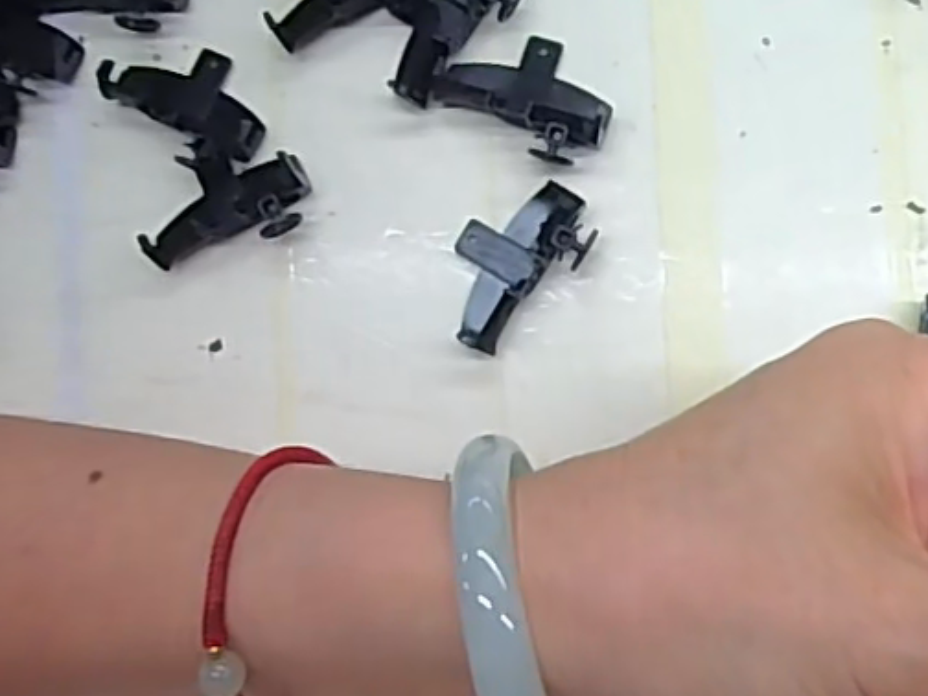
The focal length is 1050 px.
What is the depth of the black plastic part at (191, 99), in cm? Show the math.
Endpoints: (102, 62), (261, 143)
Physical span ≈ 4.4 cm
Span in the image = sqrt((261 - 102)^2 + (143 - 62)^2) = 178 px
Depth = focal length * physical span / span in the image = 1050 * 4.4 / 178 = 26.0 cm
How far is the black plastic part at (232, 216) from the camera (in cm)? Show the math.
Endpoints: (136, 238), (311, 184)
Physical span ≈ 4.4 cm
Span in the image = sqrt((311 - 136)^2 + (238 - 184)^2) = 183 px
Depth = focal length * physical span / span in the image = 1050 * 4.4 / 183 = 25.2 cm
